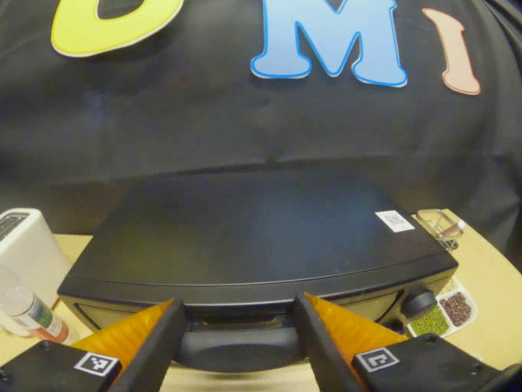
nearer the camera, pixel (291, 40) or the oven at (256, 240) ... The oven at (256, 240).
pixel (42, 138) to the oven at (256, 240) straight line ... 53.0 centimeters.
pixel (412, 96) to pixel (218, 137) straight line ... 46.7 centimeters.
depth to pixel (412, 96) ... 45.5 centimeters.
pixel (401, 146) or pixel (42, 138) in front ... Pixel (42, 138).
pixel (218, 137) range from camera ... 45.3 centimeters.
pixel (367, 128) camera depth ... 48.4 centimeters.
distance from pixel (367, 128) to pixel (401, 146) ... 11.4 centimeters.
